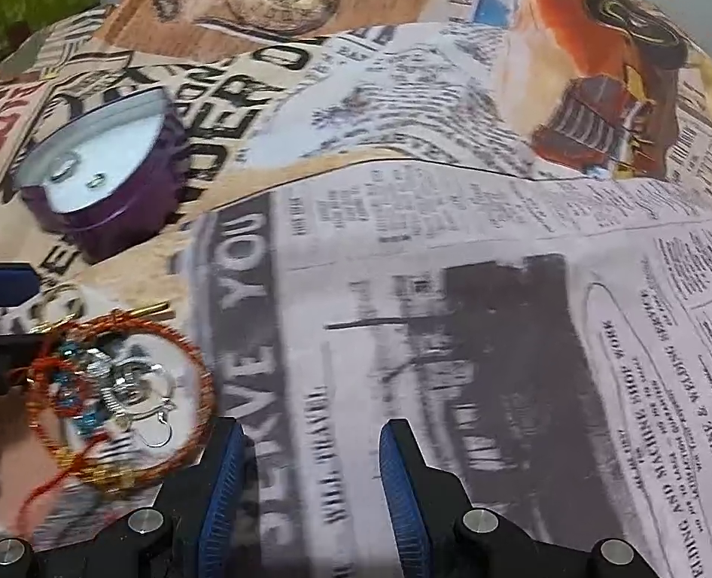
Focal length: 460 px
nearer the camera, the point at (289, 158) or the point at (67, 100)	the point at (289, 158)
estimated 3D distance, the point at (131, 527) to the point at (289, 158)	19cm
est. distance the point at (67, 100) to the point at (167, 305)	25cm
3D distance between the point at (364, 353) and the point at (215, 487)	7cm
lens-to-point at (215, 487) distance	9cm
camera distance the point at (167, 305) minus the point at (131, 527)	8cm
lens-to-point at (73, 494) distance	10cm
the point at (364, 353) depth estimate	15cm
